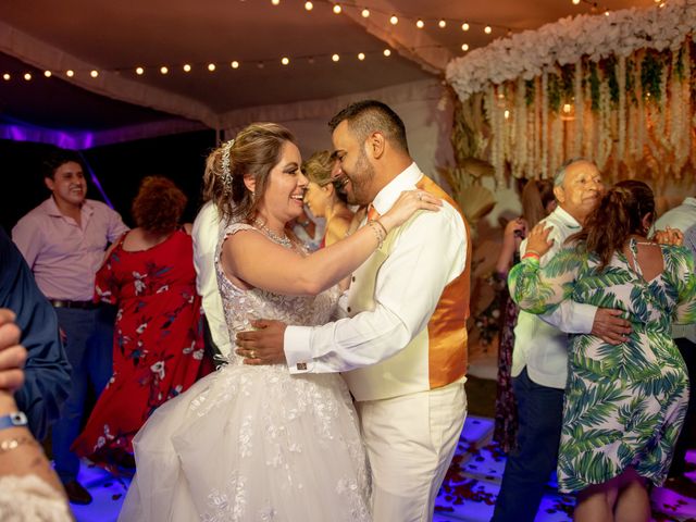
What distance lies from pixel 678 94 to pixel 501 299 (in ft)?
6.38

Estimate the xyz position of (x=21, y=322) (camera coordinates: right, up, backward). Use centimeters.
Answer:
(-64, -12, -127)

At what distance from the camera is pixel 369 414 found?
1.88m

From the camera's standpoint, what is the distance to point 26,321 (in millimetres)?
1277

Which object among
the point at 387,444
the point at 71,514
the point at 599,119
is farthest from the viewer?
the point at 599,119

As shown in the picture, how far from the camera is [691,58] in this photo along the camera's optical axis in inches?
177

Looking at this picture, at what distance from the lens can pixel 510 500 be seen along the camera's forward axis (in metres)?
2.62

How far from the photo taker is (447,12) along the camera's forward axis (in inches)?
191

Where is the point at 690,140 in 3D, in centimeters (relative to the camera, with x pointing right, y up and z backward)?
(250, 88, -470)

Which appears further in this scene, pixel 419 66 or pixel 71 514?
pixel 419 66

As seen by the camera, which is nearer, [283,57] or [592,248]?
[592,248]

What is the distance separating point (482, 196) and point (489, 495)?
10.4 feet

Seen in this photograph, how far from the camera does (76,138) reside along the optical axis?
8875 mm

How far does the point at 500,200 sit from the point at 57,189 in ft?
14.0

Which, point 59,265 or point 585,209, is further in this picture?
point 59,265

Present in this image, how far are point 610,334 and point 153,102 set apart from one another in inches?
221

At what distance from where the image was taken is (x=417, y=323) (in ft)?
5.50

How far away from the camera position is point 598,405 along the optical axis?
2.37 meters

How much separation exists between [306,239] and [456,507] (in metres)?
1.98

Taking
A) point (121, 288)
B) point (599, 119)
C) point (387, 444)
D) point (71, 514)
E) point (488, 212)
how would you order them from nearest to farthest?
point (71, 514)
point (387, 444)
point (121, 288)
point (599, 119)
point (488, 212)

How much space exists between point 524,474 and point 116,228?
9.21 feet

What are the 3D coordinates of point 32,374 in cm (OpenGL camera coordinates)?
(-60, -22, -123)

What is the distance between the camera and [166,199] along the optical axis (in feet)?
11.4
